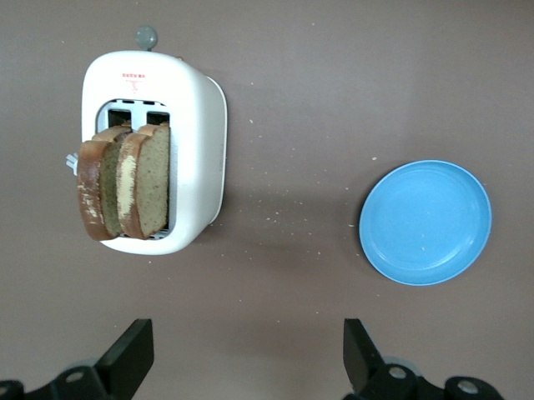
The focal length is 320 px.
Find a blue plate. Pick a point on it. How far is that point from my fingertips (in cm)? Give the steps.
Where the fingertips would meet: pixel (249, 325), depth ≈ 16.4 cm
Blue plate: pixel (425, 220), depth ≈ 50.6 cm
Forward = object depth - fingertip depth = 50.6 - 16.4 = 34.2 cm
Right of the fingertips ≈ 25.5 cm
Down from the fingertips ≈ -3.6 cm
Distance = sqrt(forward^2 + right^2 + down^2) = sqrt(34.2^2 + 25.5^2 + (-3.6)^2) = 42.8 cm
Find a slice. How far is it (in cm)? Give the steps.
Pixel: (143, 158)
Opposite edges: (141, 238), (144, 126)
Size in the image = sqrt((144 - 141)^2 + (238 - 126)^2) = 112 px
Real size ≈ 10.6 cm
Depth = focal length * real size / size in the image = 320 * 10.6 / 112 = 30.3 cm
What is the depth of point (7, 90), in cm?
49.3
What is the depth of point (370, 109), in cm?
48.1
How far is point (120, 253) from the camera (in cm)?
54.3
